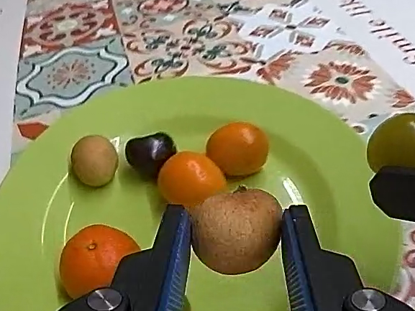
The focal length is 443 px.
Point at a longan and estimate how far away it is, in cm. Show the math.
Location: (95, 162)
Opposite edges: (93, 135), (93, 188)
Size in pixels = 188 − 135 = 53 px
Actual size ≈ 3.0 cm
Depth = focal length × actual size / size in pixels = 443 × 3.0 / 53 = 25.1 cm
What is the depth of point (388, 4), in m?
0.439
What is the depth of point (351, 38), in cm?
38.4
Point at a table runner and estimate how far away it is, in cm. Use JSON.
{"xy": [169, 6], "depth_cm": 43.8}
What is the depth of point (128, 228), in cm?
22.6
